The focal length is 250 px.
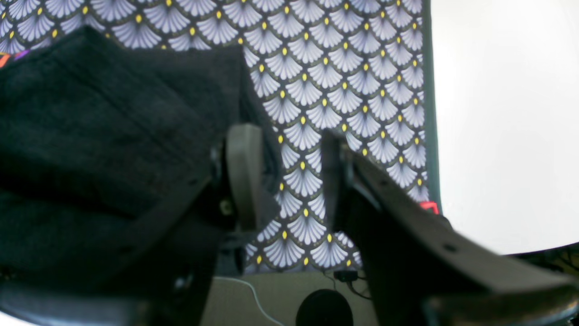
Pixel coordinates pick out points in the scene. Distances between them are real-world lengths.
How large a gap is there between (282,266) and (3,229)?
0.187 meters

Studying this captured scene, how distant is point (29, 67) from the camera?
143 mm

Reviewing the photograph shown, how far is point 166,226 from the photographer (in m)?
0.063

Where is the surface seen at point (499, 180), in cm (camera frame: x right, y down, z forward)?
(21.8, 1.8, 25.6)

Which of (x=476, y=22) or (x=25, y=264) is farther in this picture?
(x=476, y=22)

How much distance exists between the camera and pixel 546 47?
29.9 cm

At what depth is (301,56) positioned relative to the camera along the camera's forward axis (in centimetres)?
22.0

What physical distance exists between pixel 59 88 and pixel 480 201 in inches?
13.98

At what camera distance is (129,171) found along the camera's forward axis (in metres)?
0.153

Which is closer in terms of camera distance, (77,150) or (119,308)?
(119,308)

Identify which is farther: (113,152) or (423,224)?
(113,152)

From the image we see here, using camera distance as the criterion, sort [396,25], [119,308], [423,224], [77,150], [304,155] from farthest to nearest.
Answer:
[396,25]
[304,155]
[77,150]
[423,224]
[119,308]

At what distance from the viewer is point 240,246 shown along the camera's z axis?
6.59 inches

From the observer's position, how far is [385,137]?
0.753 ft

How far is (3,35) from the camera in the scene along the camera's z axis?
16.8 cm

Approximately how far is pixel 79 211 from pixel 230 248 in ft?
0.340

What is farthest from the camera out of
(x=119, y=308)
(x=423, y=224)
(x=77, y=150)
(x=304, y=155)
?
(x=304, y=155)

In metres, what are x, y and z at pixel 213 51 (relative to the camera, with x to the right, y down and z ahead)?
(-0.053, -0.078, 0.172)

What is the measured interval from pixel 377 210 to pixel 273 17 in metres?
0.206

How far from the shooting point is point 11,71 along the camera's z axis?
5.61 inches

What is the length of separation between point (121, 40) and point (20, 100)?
0.077m

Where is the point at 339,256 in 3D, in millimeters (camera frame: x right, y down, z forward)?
(42, 78, 209)

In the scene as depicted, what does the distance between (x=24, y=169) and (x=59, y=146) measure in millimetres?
24
